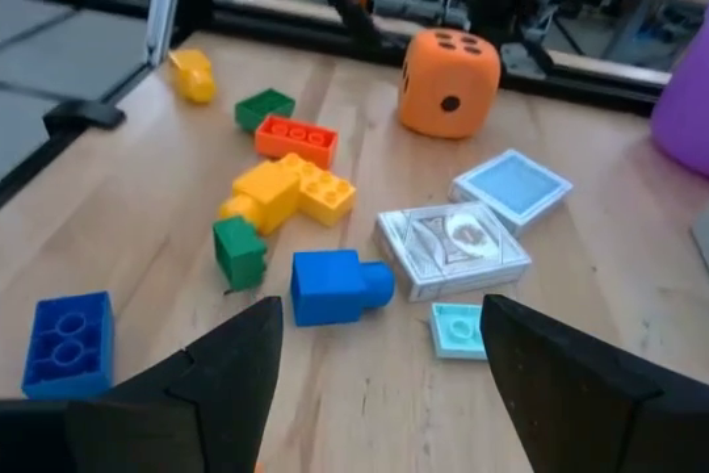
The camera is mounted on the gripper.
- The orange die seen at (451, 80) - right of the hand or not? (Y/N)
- Y
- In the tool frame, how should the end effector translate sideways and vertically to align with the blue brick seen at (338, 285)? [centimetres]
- The in-plane displacement from the gripper axis to the blue brick seen at (338, 285) amounts to 1.2 cm to the left and 5.1 cm down.
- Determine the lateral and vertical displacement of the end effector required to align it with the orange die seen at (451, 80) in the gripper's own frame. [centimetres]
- It's 8.7 cm to the right and 5.4 cm up in the gripper's frame.
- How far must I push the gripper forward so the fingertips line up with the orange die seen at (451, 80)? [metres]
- 0.310 m from the fingertips.
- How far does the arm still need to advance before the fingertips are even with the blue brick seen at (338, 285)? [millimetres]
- About 114 mm along the axis.
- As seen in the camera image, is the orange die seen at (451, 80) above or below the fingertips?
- In the camera image, the orange die seen at (451, 80) is above the fingertips.
